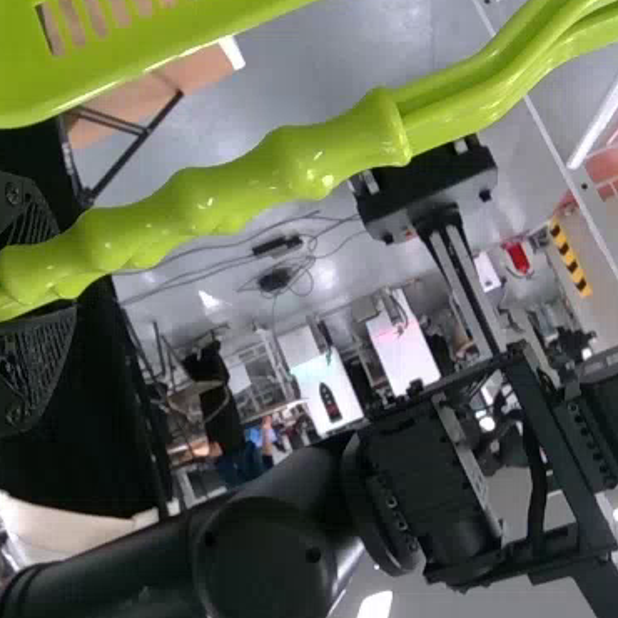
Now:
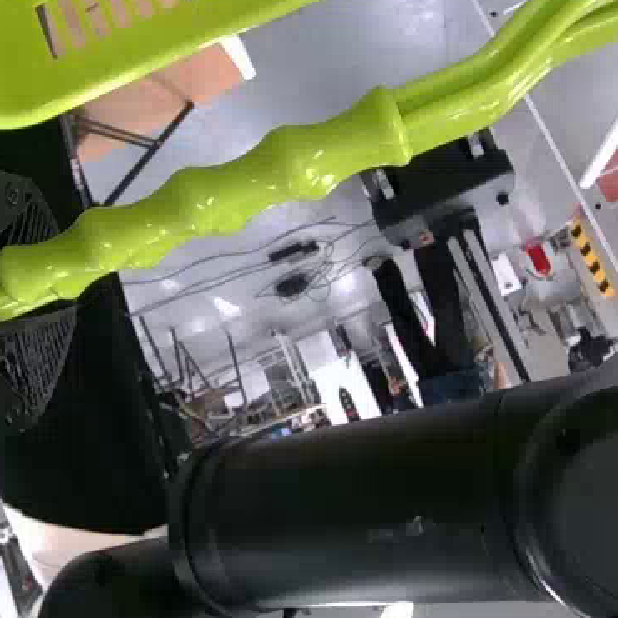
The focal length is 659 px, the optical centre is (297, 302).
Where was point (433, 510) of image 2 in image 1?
moved
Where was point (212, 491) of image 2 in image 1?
moved
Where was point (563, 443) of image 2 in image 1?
moved
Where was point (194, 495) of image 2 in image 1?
moved
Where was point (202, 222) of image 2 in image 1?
moved
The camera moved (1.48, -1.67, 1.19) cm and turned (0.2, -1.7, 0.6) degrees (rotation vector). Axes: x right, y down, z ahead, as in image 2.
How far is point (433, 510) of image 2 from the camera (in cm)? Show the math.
In image 1: it moved, so can't triangulate
Estimated depth ≈ 23.8 cm
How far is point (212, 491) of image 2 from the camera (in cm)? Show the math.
In image 1: it moved, so can't triangulate
Estimated depth ≈ 28.2 cm
